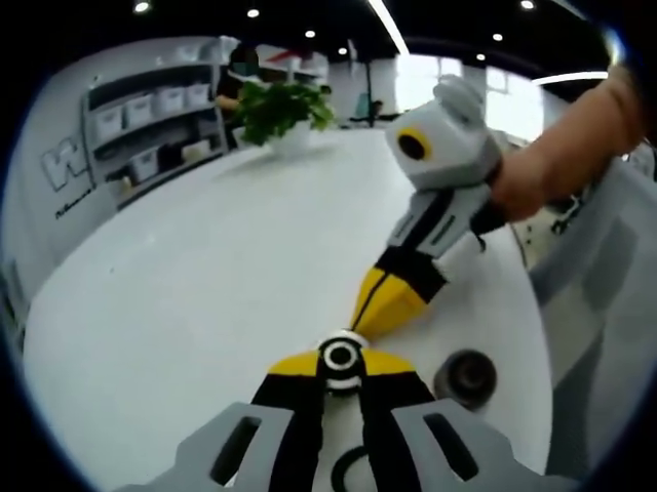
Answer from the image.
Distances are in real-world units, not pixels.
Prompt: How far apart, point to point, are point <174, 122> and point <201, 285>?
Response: 2663 millimetres

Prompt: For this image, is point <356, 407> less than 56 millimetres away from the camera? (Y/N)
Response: N

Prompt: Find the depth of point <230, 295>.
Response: 191 millimetres

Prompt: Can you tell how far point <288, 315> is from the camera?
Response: 172 millimetres

